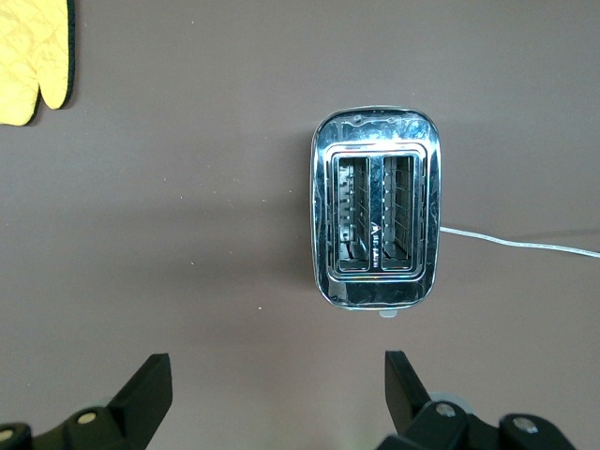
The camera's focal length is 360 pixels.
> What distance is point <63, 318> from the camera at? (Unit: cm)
Depth: 67 cm.
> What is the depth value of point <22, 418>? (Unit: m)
It's roughly 0.71 m from the lens.
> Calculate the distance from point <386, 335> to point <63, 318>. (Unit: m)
~0.60 m
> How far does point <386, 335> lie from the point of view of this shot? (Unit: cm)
Approximately 65 cm.
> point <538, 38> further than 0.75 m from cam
no
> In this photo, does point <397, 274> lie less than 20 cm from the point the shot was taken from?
no
